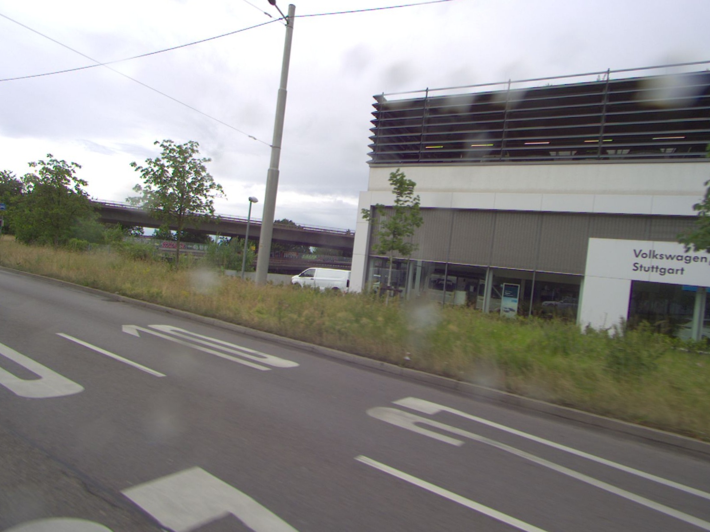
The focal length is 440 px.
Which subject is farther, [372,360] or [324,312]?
[324,312]

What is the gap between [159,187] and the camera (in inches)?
744

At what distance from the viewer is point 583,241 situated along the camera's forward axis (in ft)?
73.4

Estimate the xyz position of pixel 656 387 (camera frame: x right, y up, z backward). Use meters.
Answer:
(4.65, -1.82, -6.88)

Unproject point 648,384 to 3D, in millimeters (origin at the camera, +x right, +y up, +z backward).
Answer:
(4617, -1800, -7012)

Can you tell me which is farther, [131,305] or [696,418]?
[131,305]

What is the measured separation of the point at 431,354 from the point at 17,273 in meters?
17.6

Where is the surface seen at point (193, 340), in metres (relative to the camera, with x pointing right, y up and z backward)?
(-3.11, -1.39, -8.30)

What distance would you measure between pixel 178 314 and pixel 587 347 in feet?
31.4

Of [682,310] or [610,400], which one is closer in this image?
[610,400]

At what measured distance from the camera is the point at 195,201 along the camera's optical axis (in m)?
18.6

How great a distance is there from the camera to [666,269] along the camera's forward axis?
20392 mm

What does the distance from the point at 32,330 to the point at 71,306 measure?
3.89m

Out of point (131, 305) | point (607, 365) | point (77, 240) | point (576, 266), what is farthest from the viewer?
point (77, 240)

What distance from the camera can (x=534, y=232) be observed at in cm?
2344

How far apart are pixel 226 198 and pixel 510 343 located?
50.4 feet

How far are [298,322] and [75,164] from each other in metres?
21.9

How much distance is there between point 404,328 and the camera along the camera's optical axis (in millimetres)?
9062

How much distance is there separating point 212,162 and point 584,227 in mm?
18350

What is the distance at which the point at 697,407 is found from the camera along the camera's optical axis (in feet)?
21.3

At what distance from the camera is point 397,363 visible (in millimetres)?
7928

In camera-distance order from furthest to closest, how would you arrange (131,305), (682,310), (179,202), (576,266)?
(682,310) > (576,266) > (179,202) > (131,305)

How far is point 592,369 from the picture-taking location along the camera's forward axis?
7553 mm
